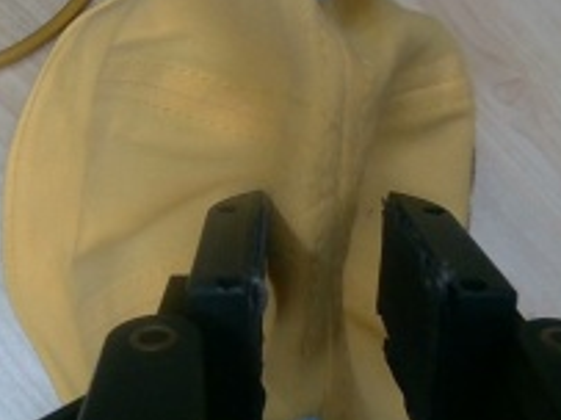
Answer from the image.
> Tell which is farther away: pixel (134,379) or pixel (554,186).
Pixel (554,186) lies farther out.
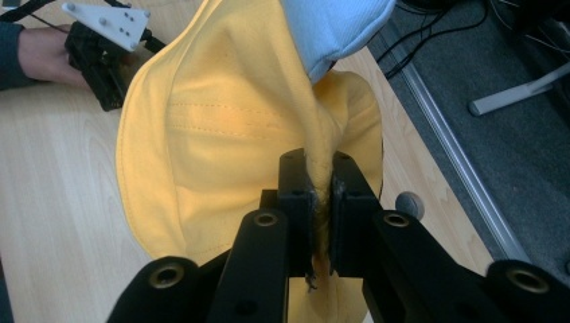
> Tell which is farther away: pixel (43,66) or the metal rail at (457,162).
The metal rail at (457,162) lies farther out.
